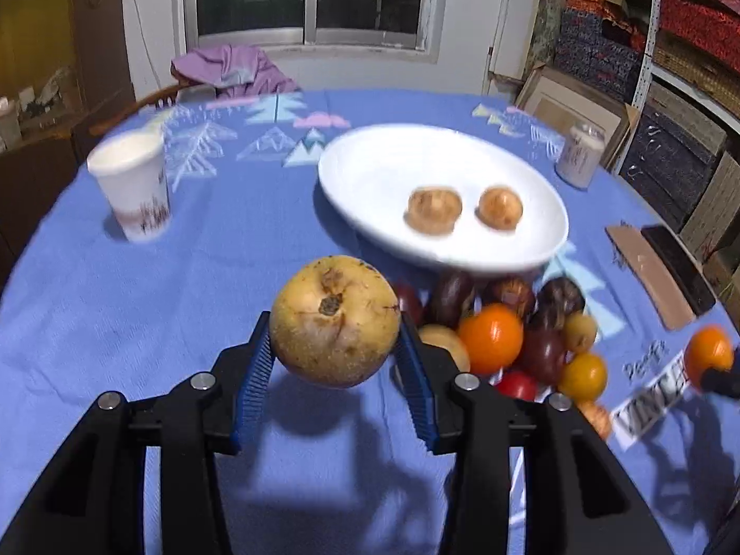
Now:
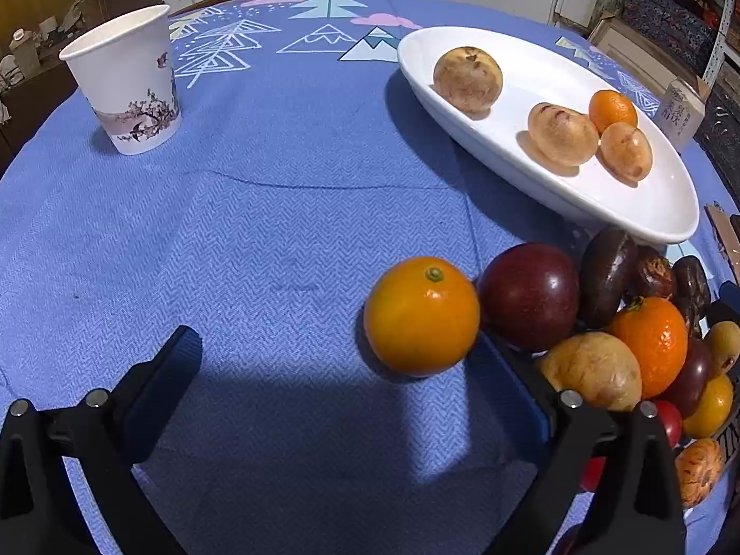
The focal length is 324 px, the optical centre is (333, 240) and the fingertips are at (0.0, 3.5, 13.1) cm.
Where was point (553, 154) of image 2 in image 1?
[426, 225]
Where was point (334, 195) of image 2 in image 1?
[278, 266]
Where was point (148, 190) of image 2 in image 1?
[157, 265]
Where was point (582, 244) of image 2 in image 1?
[437, 283]
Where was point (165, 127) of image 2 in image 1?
[162, 223]
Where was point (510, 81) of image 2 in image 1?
[405, 170]
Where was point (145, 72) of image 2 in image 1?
[150, 187]
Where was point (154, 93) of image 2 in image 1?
[155, 199]
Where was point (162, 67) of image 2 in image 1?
[160, 183]
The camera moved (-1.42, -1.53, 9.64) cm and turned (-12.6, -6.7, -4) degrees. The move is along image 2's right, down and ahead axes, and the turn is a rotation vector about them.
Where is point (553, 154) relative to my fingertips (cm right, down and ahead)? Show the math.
Same point in image 1: (426, 225)
Lens distortion: too large to triangulate
Depth ≈ 14.9 cm
Right of the camera ≈ 12.6 cm
Down from the camera ≈ -4.9 cm
Offset = (right, down, depth) - fingertips = (12.6, -4.9, 14.9) - (0.0, 3.5, 13.1) = (12.6, -8.4, 1.8) cm
Between the fingers? no
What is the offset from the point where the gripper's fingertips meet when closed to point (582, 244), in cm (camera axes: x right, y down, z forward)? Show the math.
Same point in image 1: (437, 283)
Lens distortion: too large to triangulate
Depth ≈ 13.8 cm
Right of the camera ≈ 13.5 cm
Down from the camera ≈ 0.2 cm
Offset = (right, down, depth) - fingertips = (13.5, 0.2, 13.8) - (0.0, 3.5, 13.1) = (13.5, -3.3, 0.7) cm
Between the fingers? no
